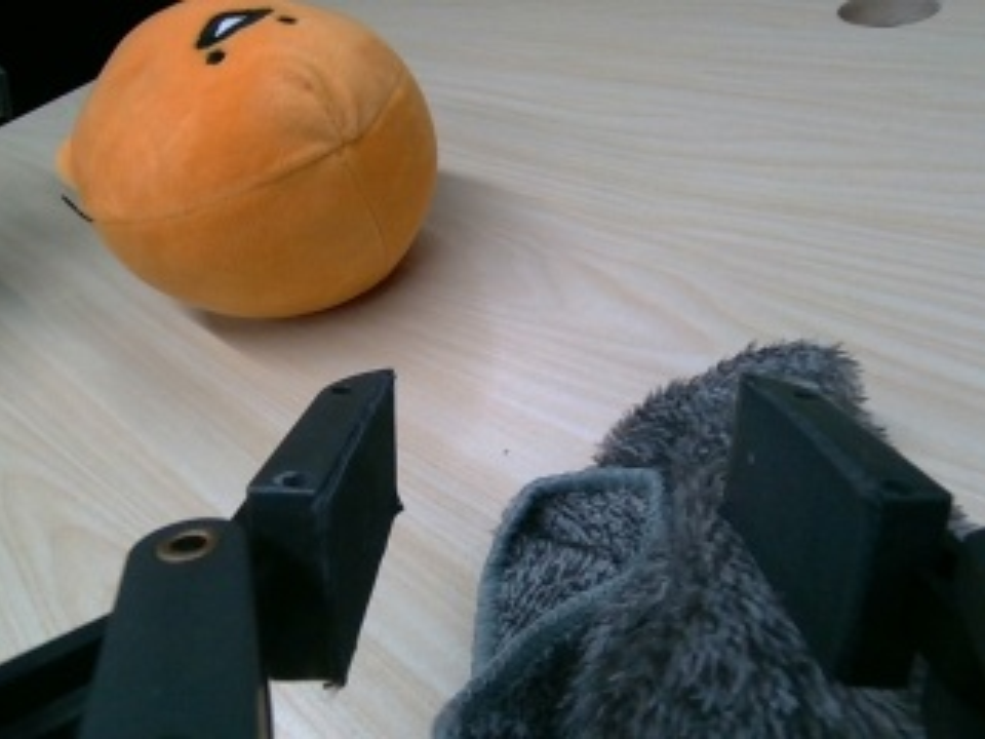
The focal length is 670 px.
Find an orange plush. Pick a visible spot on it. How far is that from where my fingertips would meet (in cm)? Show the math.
Where the fingertips would meet: pixel (550, 408), depth ≈ 11.2 cm
Orange plush: pixel (247, 158), depth ≈ 20.8 cm
Ahead = object depth − fingertip depth = 20.8 − 11.2 = 9.6 cm
Right of the fingertips ≈ -8.7 cm
Down from the fingertips ≈ -7.2 cm
Straight-line distance = √(ahead² + right² + down²) = √(9.6² + (-8.7)² + (-7.2)²) = 14.8 cm
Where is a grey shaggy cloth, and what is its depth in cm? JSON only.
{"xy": [641, 638], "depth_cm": 12.9}
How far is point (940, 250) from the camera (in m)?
0.224
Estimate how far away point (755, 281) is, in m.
0.232
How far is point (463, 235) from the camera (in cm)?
28.8
